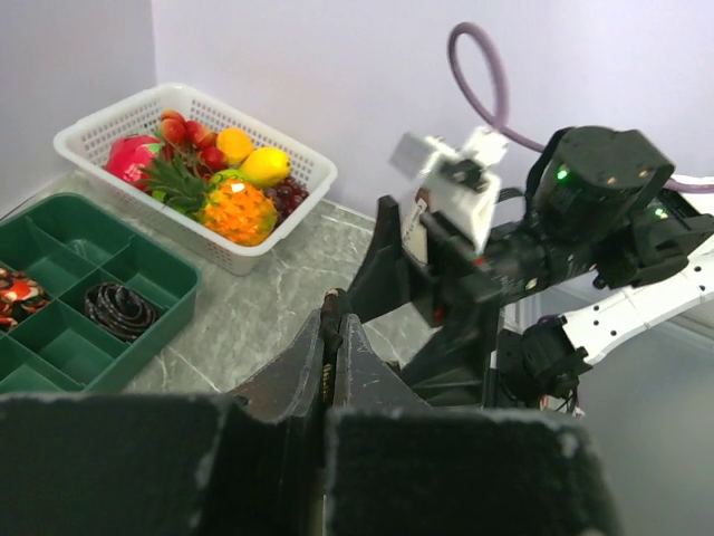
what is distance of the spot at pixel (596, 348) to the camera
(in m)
Close to 0.525 metres.
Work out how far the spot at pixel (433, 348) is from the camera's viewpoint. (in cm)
The spot at pixel (433, 348) sits about 26.7 centimetres away.
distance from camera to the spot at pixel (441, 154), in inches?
That's 9.8 inches.
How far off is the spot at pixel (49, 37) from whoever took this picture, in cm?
Approximately 55.8 centimetres.
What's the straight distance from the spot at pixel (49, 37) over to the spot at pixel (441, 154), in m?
Somewhere around 0.590 metres.
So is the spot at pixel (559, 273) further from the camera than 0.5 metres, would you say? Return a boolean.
False
